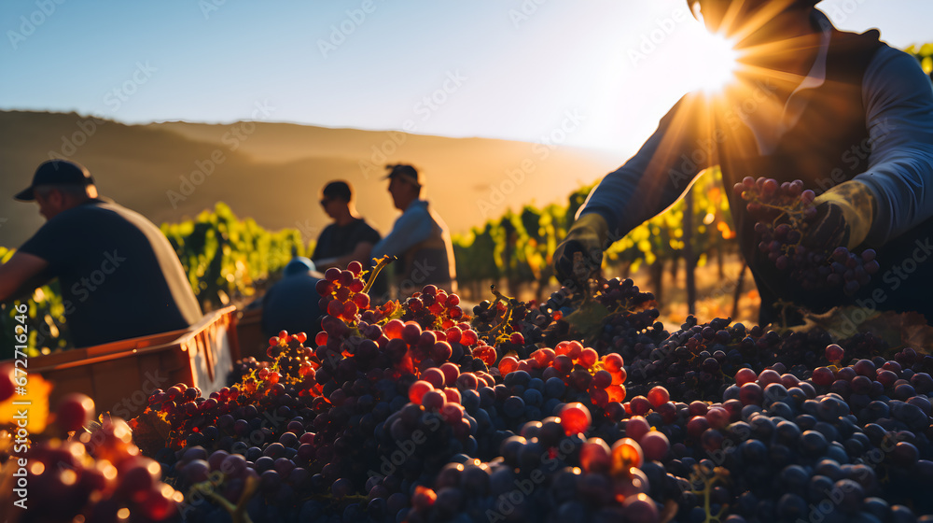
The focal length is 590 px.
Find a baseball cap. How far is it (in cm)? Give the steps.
Pixel: (55, 176)
Opposite edges: (13, 196), (86, 167)
Size in pixels = √((86 - 13)² + (196 - 167)²) = 79 px
True size ≈ 25.6 cm
Depth = focal length · true size / size in pixels = 590 · 25.6 / 79 = 191.2 cm
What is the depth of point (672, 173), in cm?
141.7
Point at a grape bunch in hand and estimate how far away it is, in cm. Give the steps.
Pixel: (790, 238)
Opposite edges: (742, 180), (857, 290)
Size in pixels = √((857 - 742)² + (290 - 180)²) = 159 px
True size ≈ 24.3 cm
Depth = focal length · true size / size in pixels = 590 · 24.3 / 159 = 90.2 cm
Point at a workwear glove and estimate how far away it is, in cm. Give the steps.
Pixel: (583, 244)
Opposite edges: (562, 284), (600, 215)
Size in pixels = √((600 - 562)² + (284 - 215)²) = 79 px
True size ≈ 15.4 cm
Depth = focal length · true size / size in pixels = 590 · 15.4 / 79 = 115.0 cm
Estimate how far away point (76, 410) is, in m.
0.506
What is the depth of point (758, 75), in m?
1.248
